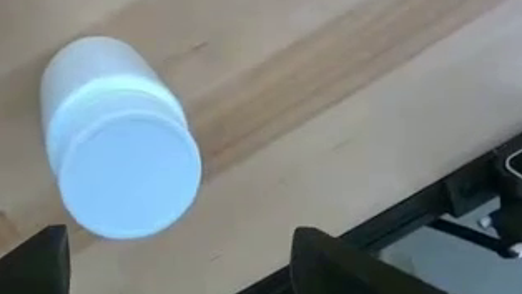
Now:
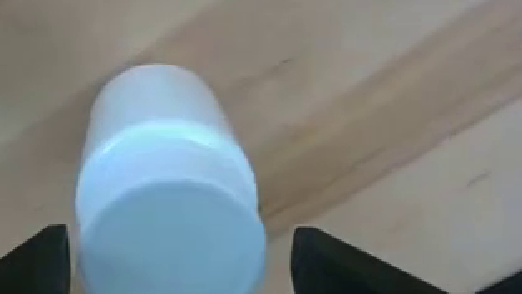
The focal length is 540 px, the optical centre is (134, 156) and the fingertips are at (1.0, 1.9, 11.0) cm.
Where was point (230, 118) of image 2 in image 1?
[165, 83]
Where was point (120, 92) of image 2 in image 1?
[74, 55]
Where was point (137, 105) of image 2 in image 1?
[94, 65]
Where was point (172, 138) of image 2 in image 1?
[130, 89]
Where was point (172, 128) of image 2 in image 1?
[129, 82]
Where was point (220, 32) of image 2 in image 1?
[154, 15]
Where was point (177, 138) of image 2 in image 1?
[134, 89]
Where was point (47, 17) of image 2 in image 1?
out of view
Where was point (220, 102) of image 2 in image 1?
[154, 70]
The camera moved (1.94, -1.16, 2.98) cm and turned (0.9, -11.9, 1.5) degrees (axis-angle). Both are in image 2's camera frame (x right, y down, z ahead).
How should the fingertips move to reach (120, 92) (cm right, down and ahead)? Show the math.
In image 1: (74, 55)
Lens distortion: small
Corrected for the turn = (74, 55) rotated by (-0.9, 11.9, -1.5) degrees = (184, 64)
Disparity in x = 184 - 120 = 64 px
Pixels from centre = 184 - 134 = 50 px
Depth = (focal length · move right - pixels from centre · move ahead) / disparity = (540 · 1.94 - 50 · 2.98) / 64 = (1047.6 - 149) / 64 = 898.6 / 64 = 14.0 cm
Right of the camera = (x - centre x) · depth / focal length = (120 - 134) · 14.0 / 540 = -0.4 cm
Down from the camera = (y - centre y) · depth / focal length = (92 - 156) · 14.0 / 540 = -1.7 cm
Offset = (right, down, depth) - fingertips = (-0.4, -1.7, 14.0) - (1.0, 1.9, 11.0) = (-1.4, -3.6, 3.0) cm
Between the fingers? no
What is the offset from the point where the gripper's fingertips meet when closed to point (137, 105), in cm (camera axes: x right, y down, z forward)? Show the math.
In image 1: (94, 65)
Lens distortion: small
Corrected for the turn = (94, 65) rotated by (-0.9, 11.9, -1.5) degrees = (204, 73)
Disparity in x = 204 - 137 = 67 px
Pixels from centre = 204 - 134 = 70 px
Depth = (focal length · move right - pixels from centre · move ahead) / disparity = (540 · 1.94 - 70 · 2.98) / 67 = (1047.6 - 208.6) / 67 = 839 / 67 = 12.5 cm
Right of the camera = (x - centre x) · depth / focal length = (137 - 134) · 12.5 / 540 = 0.1 cm
Down from the camera = (y - centre y) · depth / focal length = (105 - 156) · 12.5 / 540 = -1.2 cm
Offset = (right, down, depth) - fingertips = (0.1, -1.2, 12.5) - (1.0, 1.9, 11.0) = (-0.9, -3.1, 1.5) cm
Between the fingers? no
